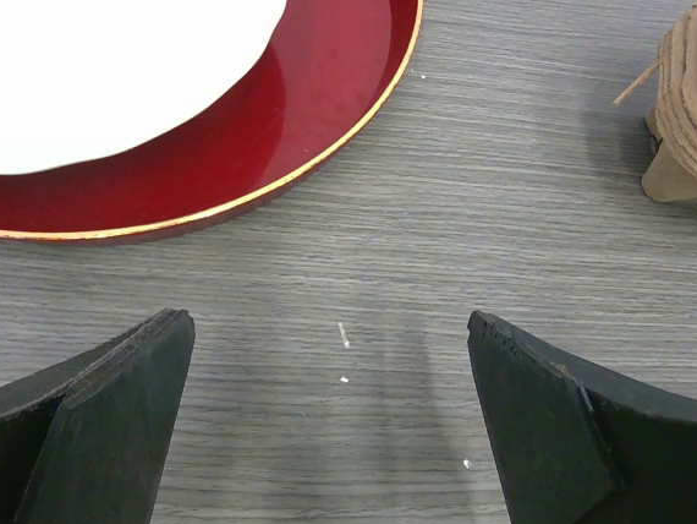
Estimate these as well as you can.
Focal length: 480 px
Check whether the distance from the camera to pixel (555, 87) is below 100 mm.
a. Yes b. No
b
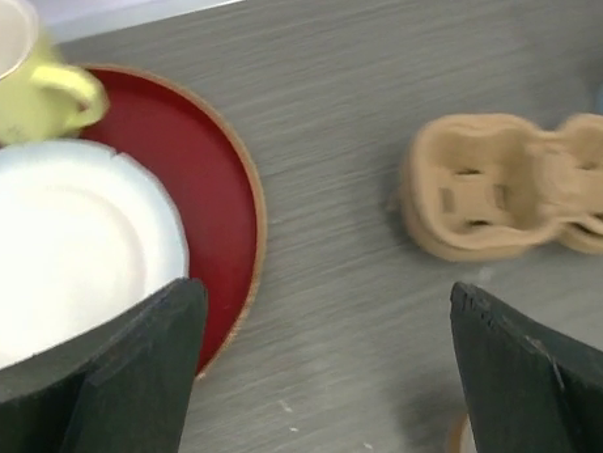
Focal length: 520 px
Check whether the distance from the camera to pixel (164, 225) is below 800 mm.
a. No b. Yes
b
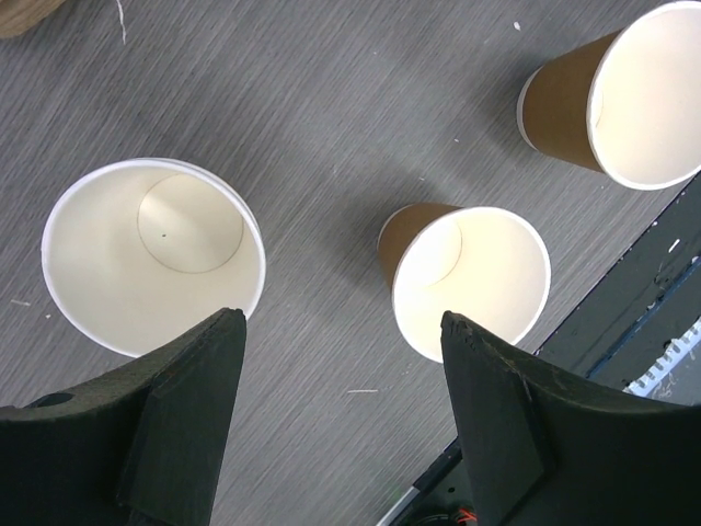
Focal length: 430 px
Check whether the distance from the camera to pixel (581, 460) is below 100 mm.
a. Yes b. No
a
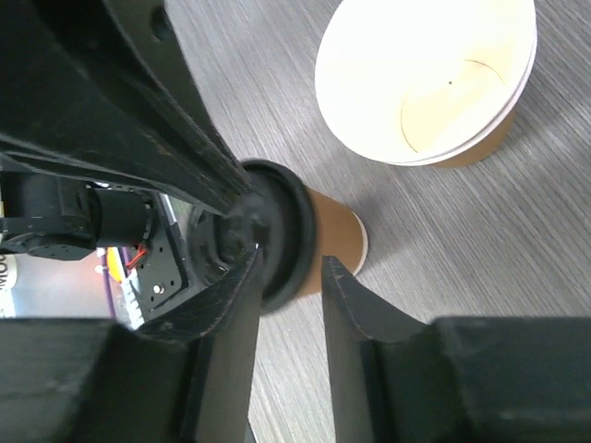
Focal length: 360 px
Check whether the distance from the camera to pixel (333, 299) is below 200 mm.
a. No b. Yes
b
